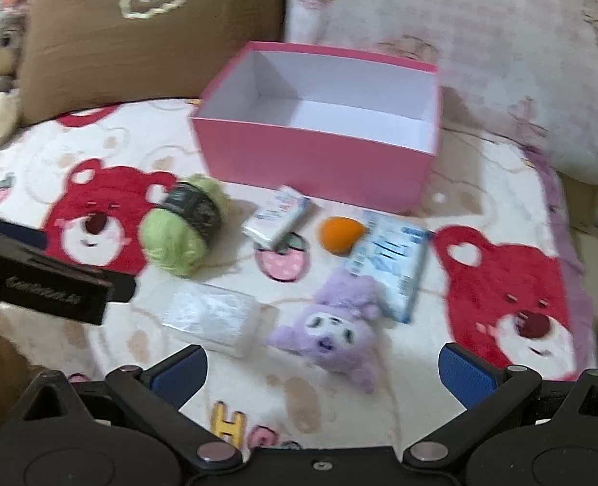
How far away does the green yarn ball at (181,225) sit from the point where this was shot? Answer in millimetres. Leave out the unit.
382
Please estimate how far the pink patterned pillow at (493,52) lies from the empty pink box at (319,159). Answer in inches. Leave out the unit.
12.6
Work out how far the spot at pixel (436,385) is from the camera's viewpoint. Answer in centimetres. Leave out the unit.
32.0
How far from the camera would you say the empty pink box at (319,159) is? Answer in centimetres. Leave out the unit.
39.8
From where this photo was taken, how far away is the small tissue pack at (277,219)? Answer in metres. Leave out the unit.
0.430
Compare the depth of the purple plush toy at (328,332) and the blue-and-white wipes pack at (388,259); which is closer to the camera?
purple plush toy
